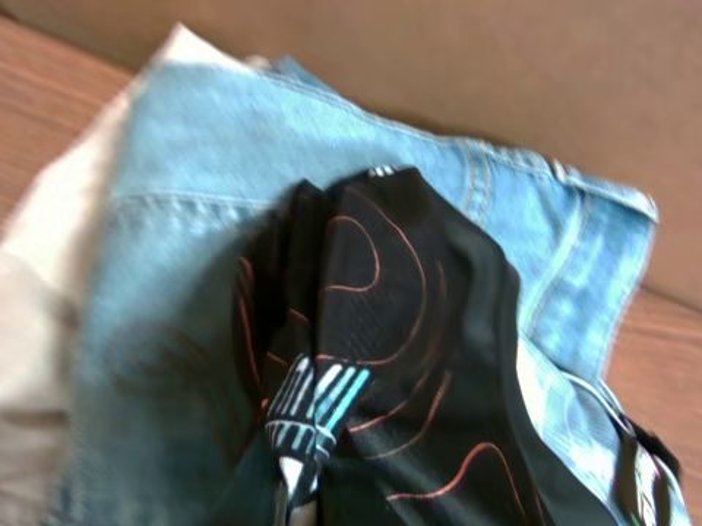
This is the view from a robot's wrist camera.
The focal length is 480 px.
[request] camera to the spot at pixel (78,208) distance pls
Reply in plain English.
[reply] The camera is 18.6 cm from the spot at pixel (78,208).
[request] What's the extra depth of the spot at pixel (474,111) beyond the spot at pixel (299,437)? Reply in plain English.
[reply] Depth difference is 17.2 cm.
[request] Could you estimate how far the spot at pixel (59,249) is from the camera? Reply in plain English.
[reply] The depth is 17.6 cm.
[request] Depth estimate for the spot at pixel (225,114), please. Reply in plain English.
[reply] Roughly 17.9 cm from the viewpoint.
[request] Estimate the distance from the camera to the spot at pixel (258,494). Reply in plain English.
[reply] 6.0 cm.
[request] Distance of the spot at pixel (424,62) from camera < 50 cm?
[reply] yep
[request] Straight-line distance, the spot at pixel (424,62) to the spot at pixel (474,111)? Reply in plain English.
[reply] Close to 4.0 cm.
[request] Straight-line distance, the spot at pixel (299,437) to the spot at pixel (59,249)? Reply in plain English.
[reply] Around 14.7 cm.
